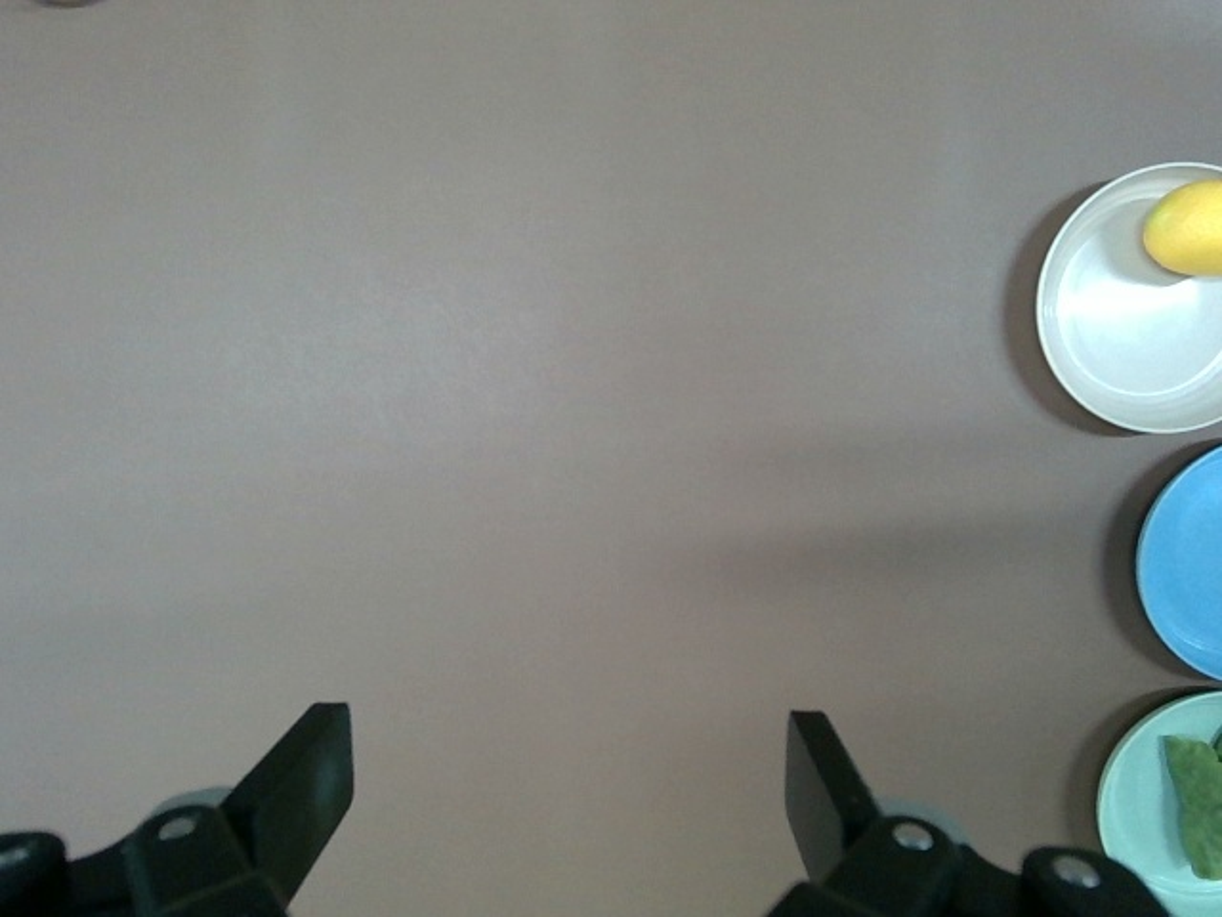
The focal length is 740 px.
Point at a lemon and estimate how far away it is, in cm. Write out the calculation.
Pixel: (1188, 228)
Edges: (1180, 186), (1180, 274)
Size in the image = 274 − 186 = 88 px
True size ≈ 6.0 cm
Depth = focal length × true size / size in the image = 740 × 6.0 / 88 = 50.5 cm
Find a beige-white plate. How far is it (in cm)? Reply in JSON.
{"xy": [1117, 325], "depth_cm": 56.2}
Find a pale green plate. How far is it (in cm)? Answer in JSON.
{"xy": [1144, 784], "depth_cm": 59.8}
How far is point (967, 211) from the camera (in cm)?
56.6
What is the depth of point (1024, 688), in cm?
60.0
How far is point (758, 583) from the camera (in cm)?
59.5
